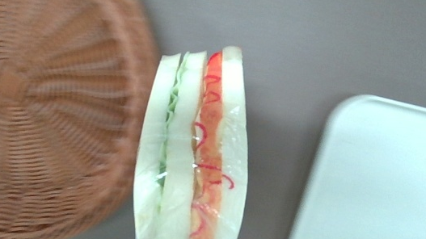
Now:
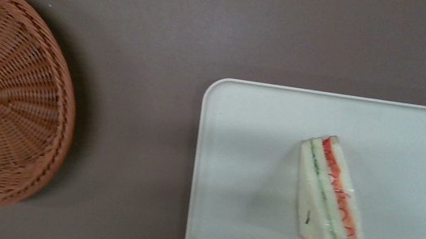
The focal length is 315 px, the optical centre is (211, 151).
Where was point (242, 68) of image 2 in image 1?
[390, 83]
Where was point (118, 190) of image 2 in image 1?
hidden
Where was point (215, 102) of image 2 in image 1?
[344, 127]
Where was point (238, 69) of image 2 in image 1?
[384, 85]
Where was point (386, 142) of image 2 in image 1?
out of view
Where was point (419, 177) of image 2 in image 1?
out of view
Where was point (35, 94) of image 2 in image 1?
[90, 92]
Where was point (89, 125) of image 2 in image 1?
hidden
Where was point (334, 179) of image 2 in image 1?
out of view
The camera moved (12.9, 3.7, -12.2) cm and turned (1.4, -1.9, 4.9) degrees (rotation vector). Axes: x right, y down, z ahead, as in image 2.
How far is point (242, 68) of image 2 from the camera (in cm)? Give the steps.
Same point in image 1: (390, 83)
Lens distortion: small
With the camera's turn undone = (390, 83) rotated by (-1.4, 1.9, -4.9) degrees = (397, 74)
Shift in x = 397 - 242 = 155 px
Pixels from centre = 397 - 211 = 186 px
Depth = (focal length * move right - pixels from centre * move ahead) / shift = (315 * 12.9 - 186 * (-12.2)) / 155 = (4063.5 - (-2269.2)) / 155 = 6332.7 / 155 = 40.9 cm
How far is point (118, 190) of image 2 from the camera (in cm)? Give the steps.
Same point in image 1: hidden, so can't triangulate
Depth by eye: about 45.5 cm
